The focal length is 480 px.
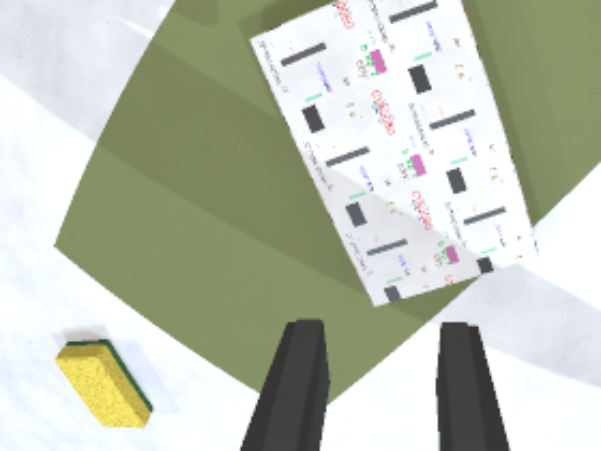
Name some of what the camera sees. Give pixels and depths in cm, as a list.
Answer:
- box (402,134): 24.8 cm
- sponge (104,383): 39.8 cm

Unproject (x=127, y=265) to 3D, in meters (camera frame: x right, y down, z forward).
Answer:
(-0.135, 0.031, 0.360)

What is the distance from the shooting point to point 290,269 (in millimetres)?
331

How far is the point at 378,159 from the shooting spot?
0.258 metres

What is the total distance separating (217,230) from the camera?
0.328 m

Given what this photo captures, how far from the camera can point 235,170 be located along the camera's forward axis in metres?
0.304

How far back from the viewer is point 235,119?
288 mm

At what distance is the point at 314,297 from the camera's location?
33.8cm

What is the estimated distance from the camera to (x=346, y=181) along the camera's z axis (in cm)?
26.7

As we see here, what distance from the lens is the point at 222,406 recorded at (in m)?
0.418
